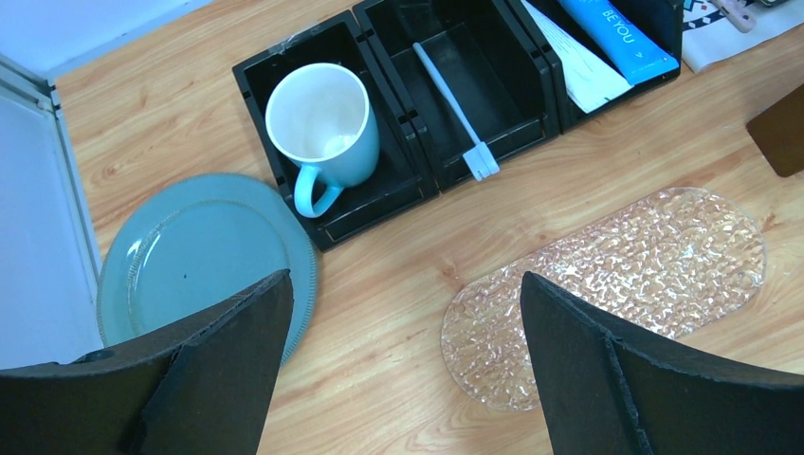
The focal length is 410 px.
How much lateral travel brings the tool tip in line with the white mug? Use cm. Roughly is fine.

8 centimeters to the left

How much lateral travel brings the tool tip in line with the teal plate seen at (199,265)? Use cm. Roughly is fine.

21 centimeters to the left

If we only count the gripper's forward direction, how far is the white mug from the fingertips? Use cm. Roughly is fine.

24 centimeters

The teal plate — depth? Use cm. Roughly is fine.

40 centimeters

